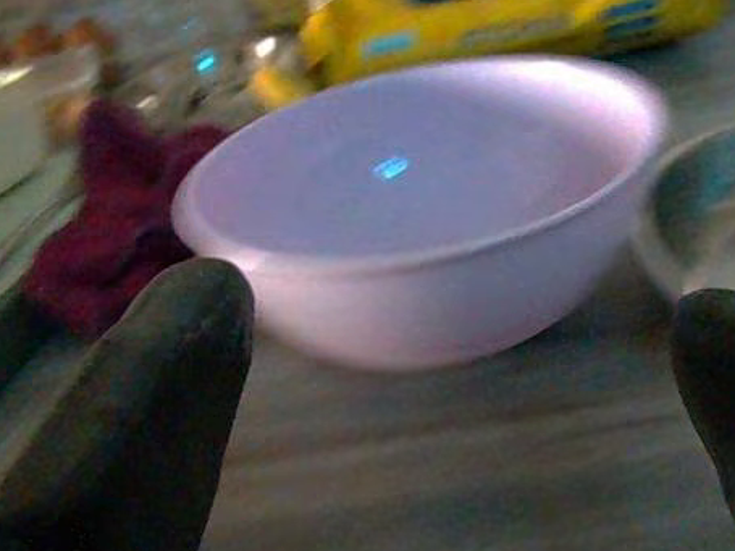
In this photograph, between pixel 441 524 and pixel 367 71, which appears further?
pixel 367 71

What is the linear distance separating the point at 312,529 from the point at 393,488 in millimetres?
20

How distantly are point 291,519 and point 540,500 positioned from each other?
57 millimetres

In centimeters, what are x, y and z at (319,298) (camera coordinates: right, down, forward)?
(-1.1, 0.5, 15.3)

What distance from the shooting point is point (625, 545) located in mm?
129

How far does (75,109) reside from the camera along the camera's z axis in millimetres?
383

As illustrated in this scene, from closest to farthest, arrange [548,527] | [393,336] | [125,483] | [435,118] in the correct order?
1. [125,483]
2. [548,527]
3. [393,336]
4. [435,118]

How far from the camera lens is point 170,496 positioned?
73 mm

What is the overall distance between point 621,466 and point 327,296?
0.078m

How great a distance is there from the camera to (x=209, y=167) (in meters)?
0.191

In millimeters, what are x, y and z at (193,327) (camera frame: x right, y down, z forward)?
(-20, 6, 80)

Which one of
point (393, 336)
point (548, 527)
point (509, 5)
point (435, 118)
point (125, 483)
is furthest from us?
point (509, 5)

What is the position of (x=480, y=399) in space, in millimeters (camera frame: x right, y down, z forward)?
(30, 33, 171)

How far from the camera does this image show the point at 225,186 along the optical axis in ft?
0.630

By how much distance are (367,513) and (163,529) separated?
0.285ft

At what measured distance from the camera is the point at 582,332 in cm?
18.1

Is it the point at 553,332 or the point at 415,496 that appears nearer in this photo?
the point at 415,496

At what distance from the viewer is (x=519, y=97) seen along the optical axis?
0.737ft

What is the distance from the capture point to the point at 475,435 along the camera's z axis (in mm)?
162

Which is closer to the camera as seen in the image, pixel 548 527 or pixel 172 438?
pixel 172 438

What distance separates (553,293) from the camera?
15.1 centimetres
